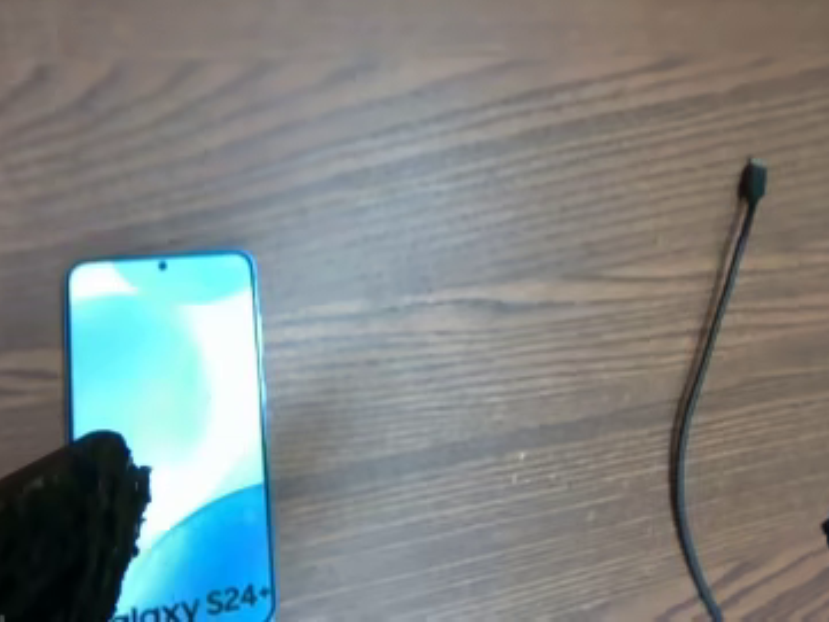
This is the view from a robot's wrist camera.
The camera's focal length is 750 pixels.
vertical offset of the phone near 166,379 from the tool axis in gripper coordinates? 12.9 cm down
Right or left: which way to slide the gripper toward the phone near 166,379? left
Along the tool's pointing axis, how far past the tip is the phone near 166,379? 17.8 cm
